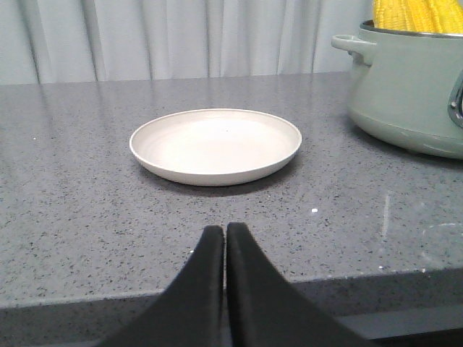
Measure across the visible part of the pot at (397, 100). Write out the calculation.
Actual size ~ 12.2 cm
Edge pixels: (397, 31), (397, 144)
Size in pixels = 144 - 31 = 113 px
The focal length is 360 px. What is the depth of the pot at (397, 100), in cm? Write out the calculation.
Depth = focal length * actual size / size in pixels = 360 * 12.2 / 113 = 38.9 cm
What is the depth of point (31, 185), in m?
0.374
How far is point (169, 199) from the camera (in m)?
0.340
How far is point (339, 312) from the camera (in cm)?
26.0
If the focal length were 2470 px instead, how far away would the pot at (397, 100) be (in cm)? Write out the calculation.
Depth = focal length * actual size / size in pixels = 2470 * 12.2 / 113 = 266.7 cm
